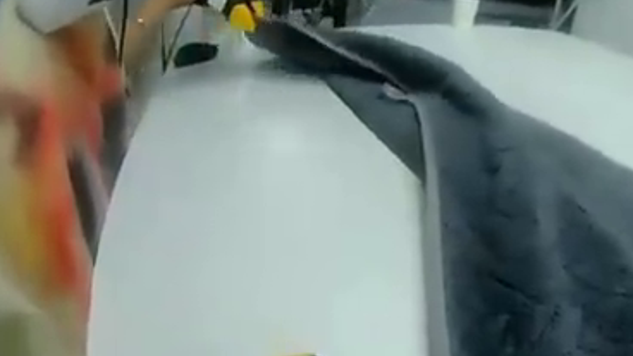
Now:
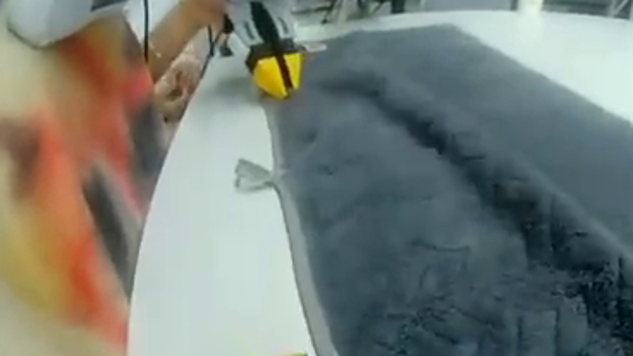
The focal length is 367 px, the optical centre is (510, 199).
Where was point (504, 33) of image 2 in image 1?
[434, 44]
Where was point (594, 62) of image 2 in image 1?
[514, 69]
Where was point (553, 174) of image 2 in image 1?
[449, 158]
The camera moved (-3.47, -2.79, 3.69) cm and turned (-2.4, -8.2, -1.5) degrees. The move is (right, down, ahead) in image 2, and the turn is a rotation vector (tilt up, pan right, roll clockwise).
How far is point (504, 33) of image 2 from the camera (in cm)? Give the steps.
Match in image 1: (434, 44)
Lens distortion: too large to triangulate
Estimated depth ≈ 61.0 cm
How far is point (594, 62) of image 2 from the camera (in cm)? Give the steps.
Match in image 1: (514, 69)
Lens distortion: too large to triangulate
Estimated depth ≈ 52.4 cm
